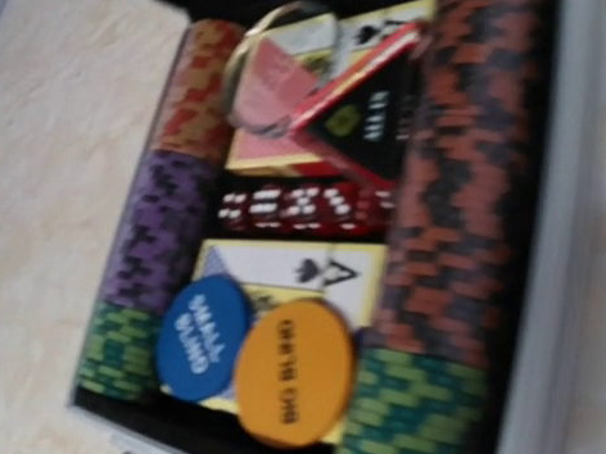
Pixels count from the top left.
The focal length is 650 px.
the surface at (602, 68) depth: 207 mm.
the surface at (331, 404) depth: 193 mm.
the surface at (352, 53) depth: 250 mm.
